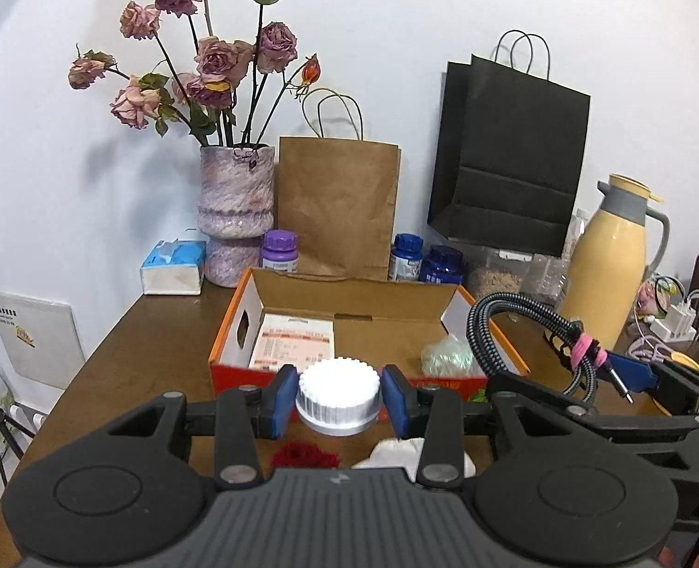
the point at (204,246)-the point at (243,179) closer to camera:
the point at (243,179)
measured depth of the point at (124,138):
54.0 cm
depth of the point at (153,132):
54.6 cm
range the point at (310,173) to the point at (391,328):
28.3 cm
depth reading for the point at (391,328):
51.5 cm
